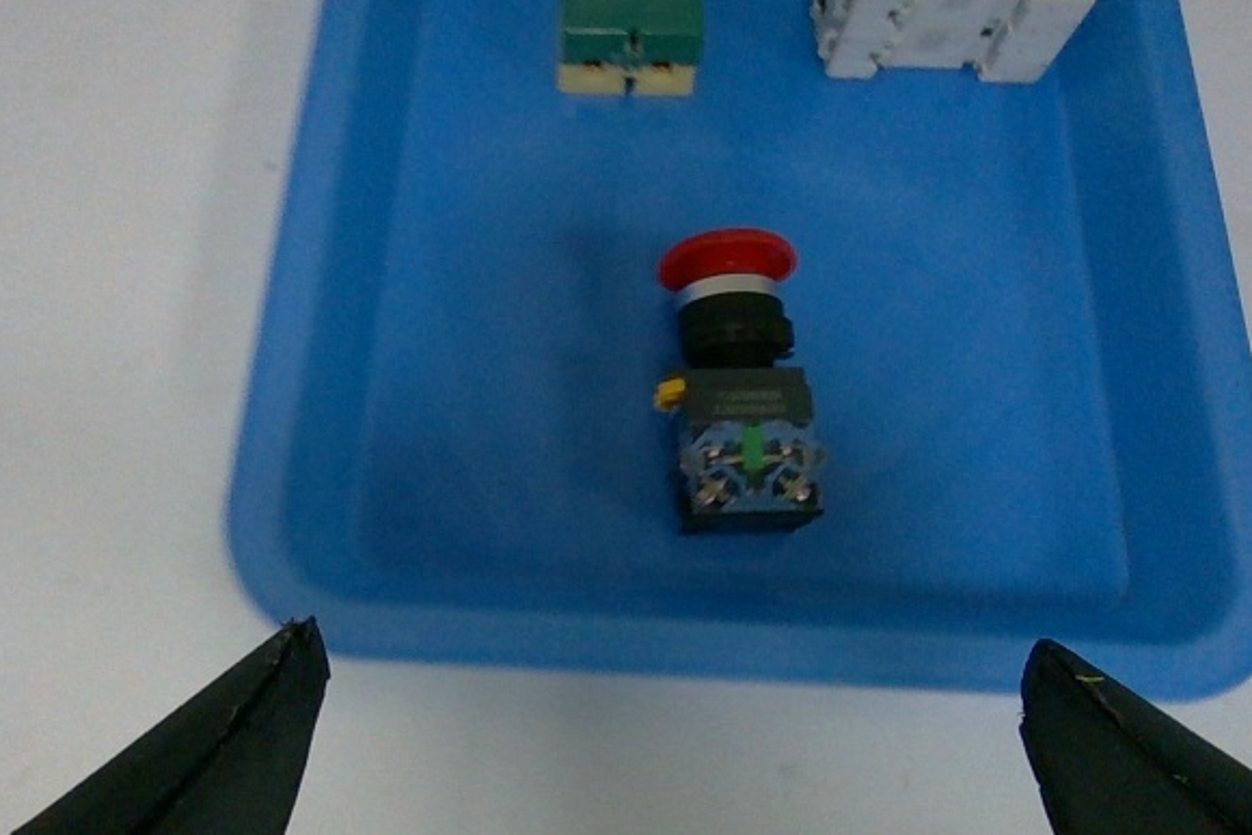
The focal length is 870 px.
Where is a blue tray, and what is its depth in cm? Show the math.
Pixel: (456, 417)
Endpoints: (266, 310), (1240, 310)
Span in the image = 1240 - 266 = 974 px
Actual span ≈ 26.2 cm
Depth = focal length · actual span / span in the image = 870 · 26.2 / 974 = 23.4 cm
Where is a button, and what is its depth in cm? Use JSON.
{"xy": [739, 382], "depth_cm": 22.0}
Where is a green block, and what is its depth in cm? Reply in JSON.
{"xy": [627, 9], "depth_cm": 26.7}
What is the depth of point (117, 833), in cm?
6.6
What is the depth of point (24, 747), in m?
0.22
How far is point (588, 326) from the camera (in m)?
0.26
